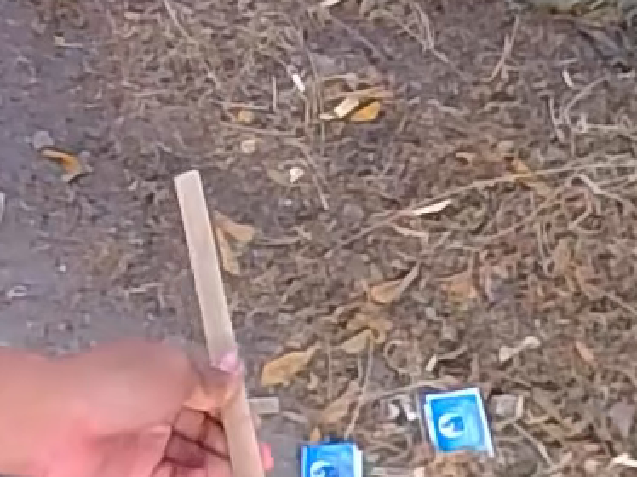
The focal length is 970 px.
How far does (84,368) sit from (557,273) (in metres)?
0.74

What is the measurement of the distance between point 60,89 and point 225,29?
0.24m

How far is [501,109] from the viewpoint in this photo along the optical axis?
123.5 centimetres

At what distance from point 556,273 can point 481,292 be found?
9.0cm

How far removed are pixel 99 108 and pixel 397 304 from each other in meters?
0.45

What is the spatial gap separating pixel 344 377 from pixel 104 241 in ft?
0.99

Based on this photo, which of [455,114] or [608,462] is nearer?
[608,462]

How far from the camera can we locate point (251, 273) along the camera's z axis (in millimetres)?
1081

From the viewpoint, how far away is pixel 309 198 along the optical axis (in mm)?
1147

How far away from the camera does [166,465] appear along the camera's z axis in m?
0.53

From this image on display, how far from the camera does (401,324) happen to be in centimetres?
106.4

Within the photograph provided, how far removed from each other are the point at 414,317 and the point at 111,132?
42.8 centimetres

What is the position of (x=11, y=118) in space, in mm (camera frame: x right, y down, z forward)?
(-378, -147, 1162)

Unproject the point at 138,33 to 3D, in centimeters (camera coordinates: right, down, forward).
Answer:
(-24.5, -27.9, 128.5)

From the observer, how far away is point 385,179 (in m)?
1.18

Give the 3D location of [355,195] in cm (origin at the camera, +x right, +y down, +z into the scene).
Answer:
(4.2, -5.3, 115.6)

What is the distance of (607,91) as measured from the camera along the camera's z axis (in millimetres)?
1241

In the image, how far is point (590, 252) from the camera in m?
1.13

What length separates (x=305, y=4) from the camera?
1323 millimetres
